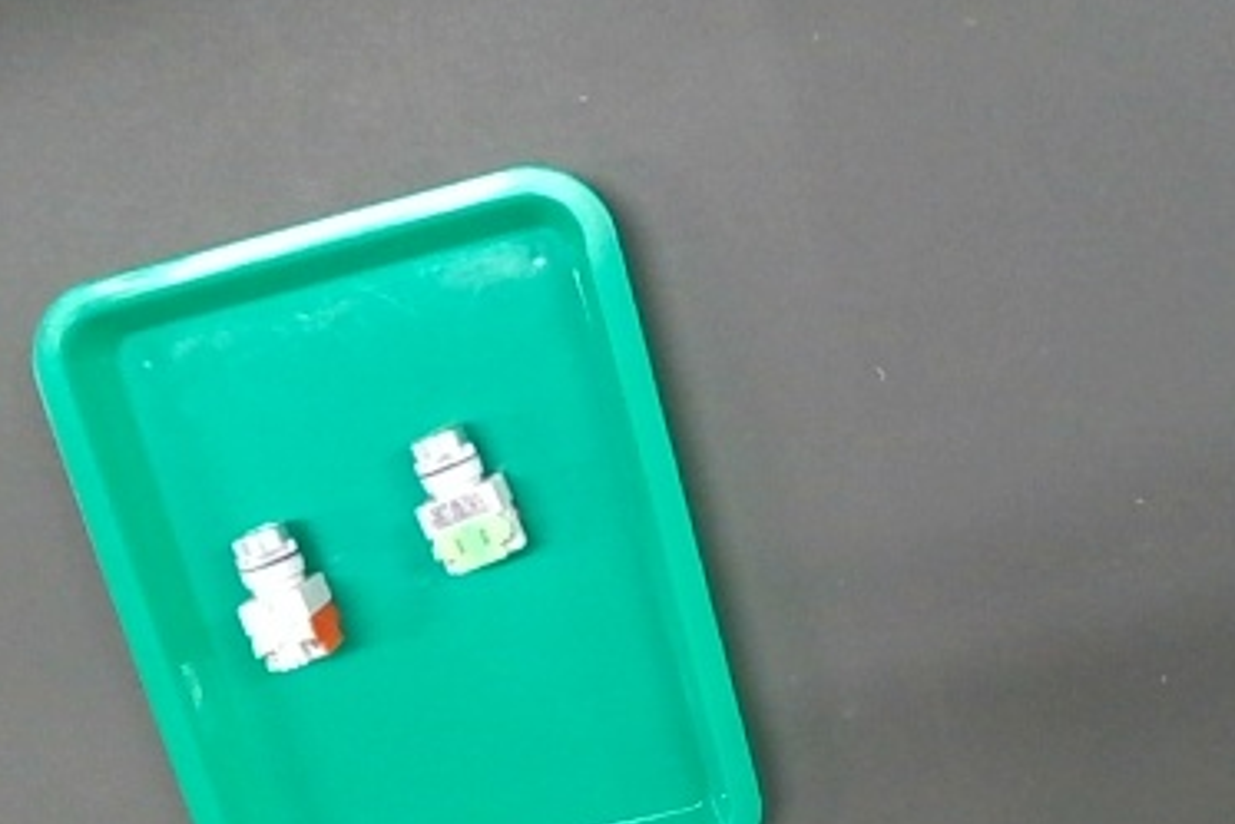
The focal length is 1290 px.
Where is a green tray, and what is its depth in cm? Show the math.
Pixel: (521, 739)
Opposite edges: (132, 649), (683, 503)
Apparent size = sqrt((683 - 132)^2 + (649 - 503)^2) = 570 px
Actual size ≈ 26.3 cm
Distance = focal length * actual size / apparent size = 1290 * 26.3 / 570 = 59.5 cm
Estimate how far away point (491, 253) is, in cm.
56.8
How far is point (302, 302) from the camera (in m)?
0.576
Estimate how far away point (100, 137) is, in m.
0.563
